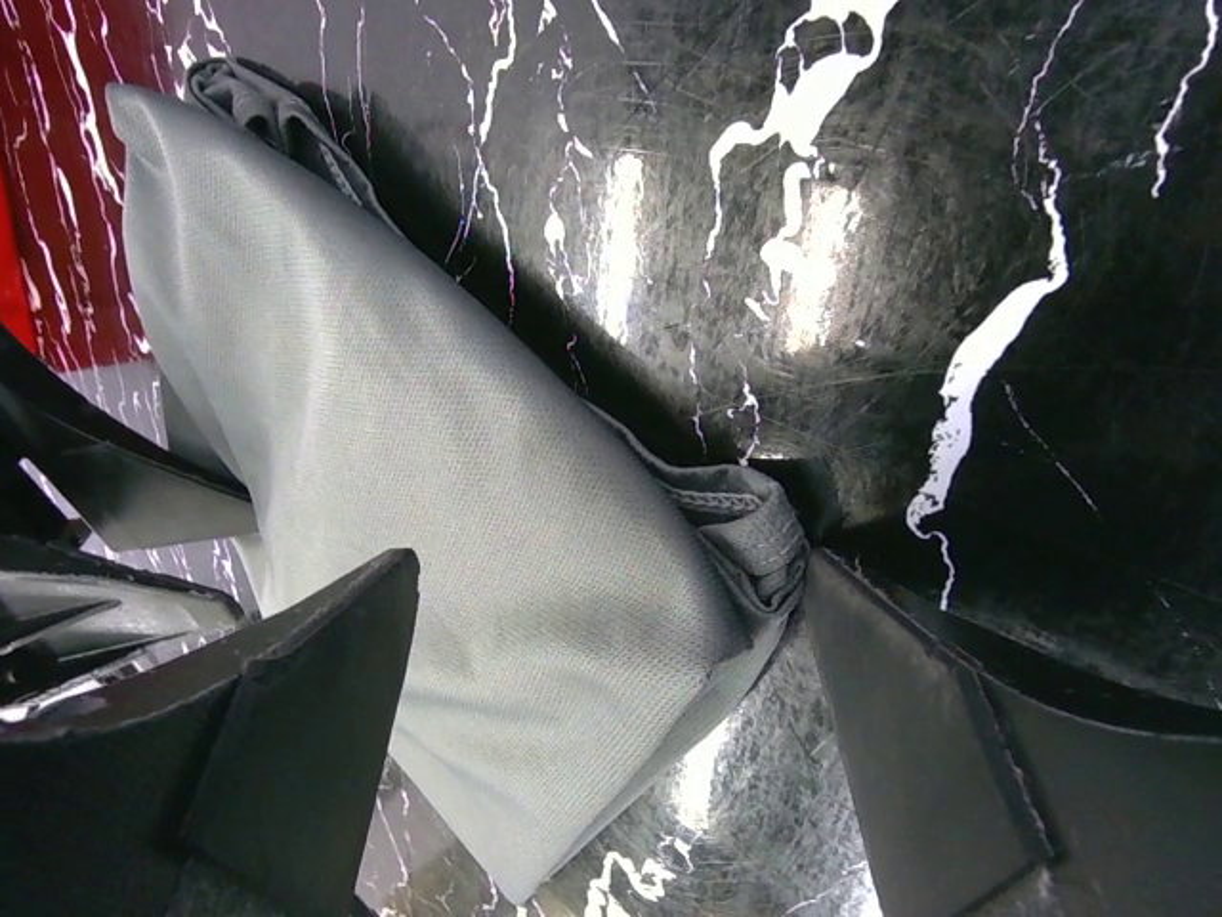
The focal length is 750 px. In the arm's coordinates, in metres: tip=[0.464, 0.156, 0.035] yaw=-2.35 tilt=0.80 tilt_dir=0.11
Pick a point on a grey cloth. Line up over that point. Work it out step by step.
Grey cloth: at (608, 591)
Where the gripper would land: (638, 545)
Offset right in the image ~ -0.006 m
Offset up in the image ~ -0.013 m
Image right, in the arm's axes = (cos(yaw), sin(yaw)) = (cos(-2.35), sin(-2.35)) = (-0.703, -0.711)
Image up, in the arm's axes = (-sin(yaw), cos(yaw)) = (0.711, -0.703)
Move = offset right * image right + offset up * image up = -0.006 * (-0.703, -0.711) + (-0.013) * (0.711, -0.703) = (-0.005, 0.013) m
New position = tip + move = (0.464, 0.156) + (-0.005, 0.013) = (0.459, 0.169) m
Length of the move = sqrt((-0.005)**2 + 0.013**2) = 0.014 m
Lined up to begin with (within 0.02 m)? 0.014 < 0.02, so yes
